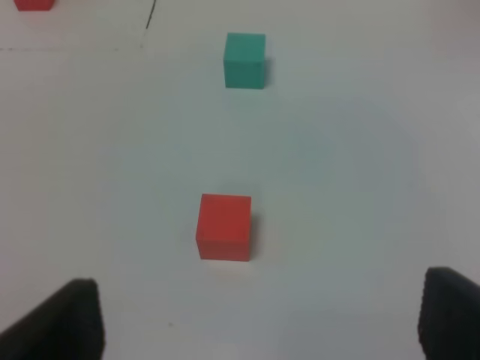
Straight-line distance, the teal cube at (x=245, y=61) to the red cube at (x=223, y=227)? Use a full sentence. Answer: Taking depth into account, the teal cube at (x=245, y=61) and the red cube at (x=223, y=227) are 18.9 cm apart.
Let me know whether the teal cube at (x=245, y=61) exceeds 10 cm in width. Yes or no? Answer: no
As seen in the photo, which lies farther from the camera: the teal cube at (x=245, y=61) or the red cube at (x=223, y=227)? Use a full sentence. Answer: From the camera's viewpoint, the farther of the teal cube at (x=245, y=61) and the red cube at (x=223, y=227) is the teal cube.
